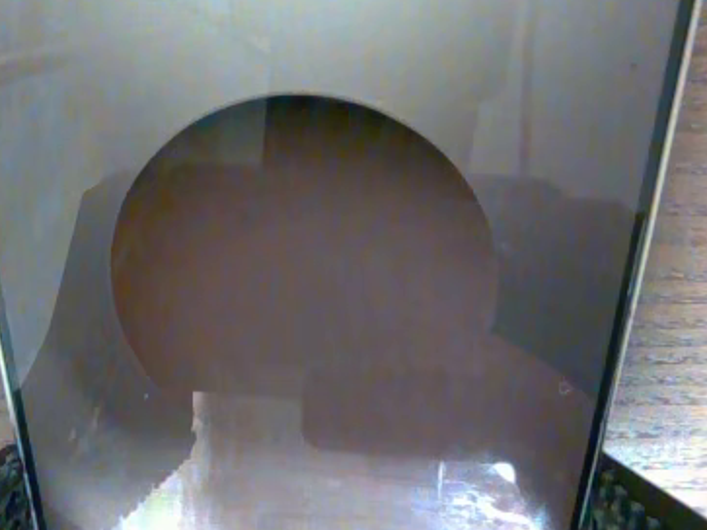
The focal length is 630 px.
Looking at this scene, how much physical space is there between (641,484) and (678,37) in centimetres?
5.5

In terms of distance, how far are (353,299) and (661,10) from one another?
0.164 feet

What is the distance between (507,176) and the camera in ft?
0.259

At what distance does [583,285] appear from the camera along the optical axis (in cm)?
8.6

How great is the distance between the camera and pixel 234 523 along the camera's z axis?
0.095 meters

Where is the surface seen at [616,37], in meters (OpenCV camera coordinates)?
(0.030, -0.026, 0.074)

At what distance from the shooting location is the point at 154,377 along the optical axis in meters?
0.087

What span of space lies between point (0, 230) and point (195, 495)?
47 millimetres

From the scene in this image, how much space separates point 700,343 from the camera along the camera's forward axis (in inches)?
3.57

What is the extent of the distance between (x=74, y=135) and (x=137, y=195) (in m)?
0.010

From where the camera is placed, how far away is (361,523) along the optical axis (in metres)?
0.095

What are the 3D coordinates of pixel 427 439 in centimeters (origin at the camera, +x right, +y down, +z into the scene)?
(1.0, 2.5, 9.1)

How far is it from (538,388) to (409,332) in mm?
20

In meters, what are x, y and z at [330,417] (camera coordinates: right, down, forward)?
(-0.003, 0.022, 0.090)

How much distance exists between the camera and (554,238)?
0.083 metres

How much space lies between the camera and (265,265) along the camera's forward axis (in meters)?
0.083

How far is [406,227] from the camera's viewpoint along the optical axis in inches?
3.19

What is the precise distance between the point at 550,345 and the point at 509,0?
0.045m
